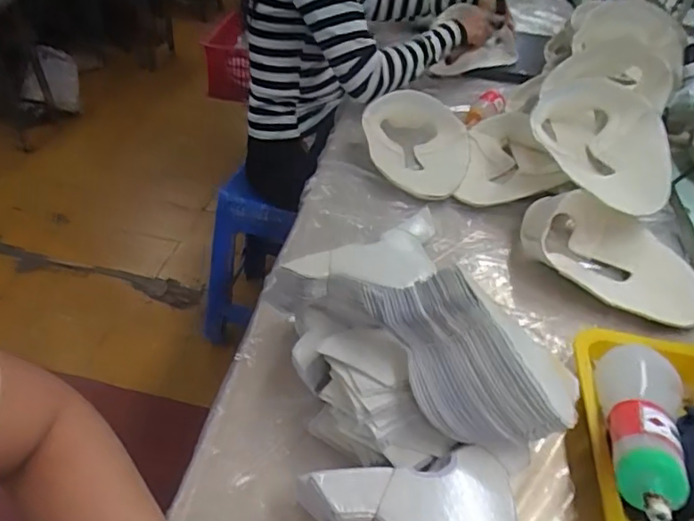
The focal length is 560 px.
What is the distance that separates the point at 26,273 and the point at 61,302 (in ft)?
0.519

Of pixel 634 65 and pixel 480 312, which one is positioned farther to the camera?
pixel 634 65

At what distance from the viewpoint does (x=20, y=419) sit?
1.138 ft

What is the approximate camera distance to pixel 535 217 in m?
0.753

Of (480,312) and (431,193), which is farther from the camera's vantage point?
(431,193)

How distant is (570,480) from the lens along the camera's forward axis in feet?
1.672

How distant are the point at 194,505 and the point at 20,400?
0.181 m

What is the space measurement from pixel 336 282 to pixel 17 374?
264 mm

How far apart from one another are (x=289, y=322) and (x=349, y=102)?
23.12 inches

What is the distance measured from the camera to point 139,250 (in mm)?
1815

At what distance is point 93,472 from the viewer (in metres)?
0.353

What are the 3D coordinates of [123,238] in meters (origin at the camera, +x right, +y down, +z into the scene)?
(-0.767, -0.075, 1.874)

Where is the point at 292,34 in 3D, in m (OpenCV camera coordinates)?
(-0.100, -0.412, 1.019)

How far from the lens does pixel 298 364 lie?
51.9 cm

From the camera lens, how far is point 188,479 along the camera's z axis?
1.565 feet

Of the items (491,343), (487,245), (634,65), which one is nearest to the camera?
(491,343)

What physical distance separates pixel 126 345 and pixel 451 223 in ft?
3.896

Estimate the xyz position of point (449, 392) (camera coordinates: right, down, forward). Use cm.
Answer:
(7.8, 10.2, 43.7)

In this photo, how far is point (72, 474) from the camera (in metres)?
0.347

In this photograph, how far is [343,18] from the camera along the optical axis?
3.095 feet

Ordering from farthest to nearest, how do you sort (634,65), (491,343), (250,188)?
1. (250,188)
2. (634,65)
3. (491,343)

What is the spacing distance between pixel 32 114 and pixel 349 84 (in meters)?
1.805

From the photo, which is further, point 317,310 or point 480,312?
point 317,310
